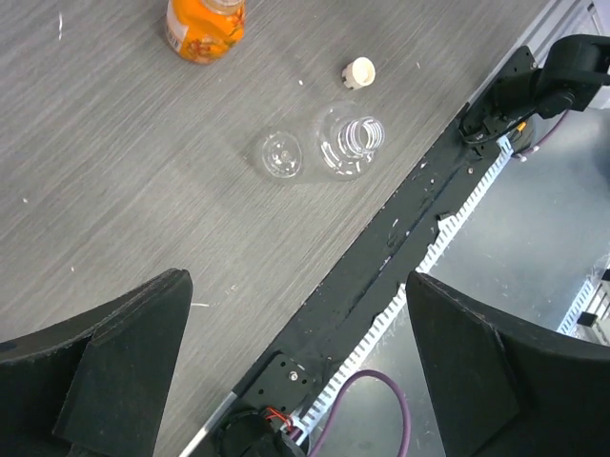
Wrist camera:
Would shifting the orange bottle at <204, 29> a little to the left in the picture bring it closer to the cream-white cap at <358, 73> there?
no
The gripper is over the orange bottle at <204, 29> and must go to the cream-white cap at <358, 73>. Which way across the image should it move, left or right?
right
